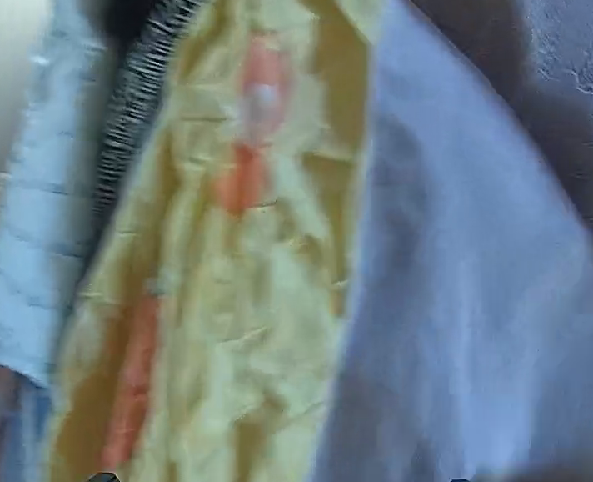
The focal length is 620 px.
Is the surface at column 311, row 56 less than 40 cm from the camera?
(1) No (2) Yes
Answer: 2
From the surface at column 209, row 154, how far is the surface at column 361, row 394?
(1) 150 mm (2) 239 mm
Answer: 2
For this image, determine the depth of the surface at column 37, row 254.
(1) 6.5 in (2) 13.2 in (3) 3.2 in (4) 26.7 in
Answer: 4
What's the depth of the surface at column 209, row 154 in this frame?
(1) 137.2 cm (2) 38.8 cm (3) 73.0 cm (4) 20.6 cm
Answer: 2
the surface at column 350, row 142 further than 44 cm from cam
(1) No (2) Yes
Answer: 1
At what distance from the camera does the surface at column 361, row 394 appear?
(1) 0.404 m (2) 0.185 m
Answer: 2
